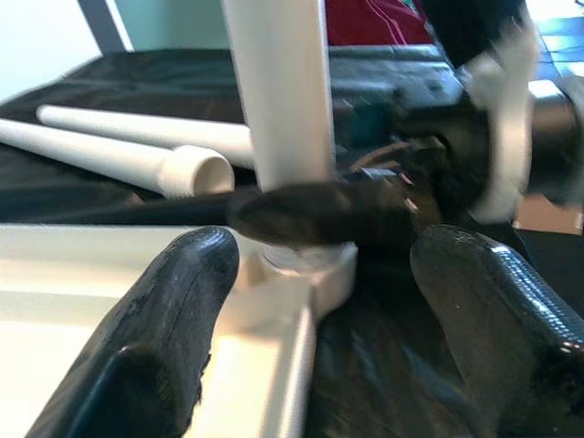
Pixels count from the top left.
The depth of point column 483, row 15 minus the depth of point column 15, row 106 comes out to -0.469 meters.
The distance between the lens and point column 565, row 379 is 0.055 meters.
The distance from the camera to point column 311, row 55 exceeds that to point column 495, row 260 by 0.056 meters.
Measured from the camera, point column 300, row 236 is 0.137 meters away.
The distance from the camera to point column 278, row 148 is 0.141 meters.
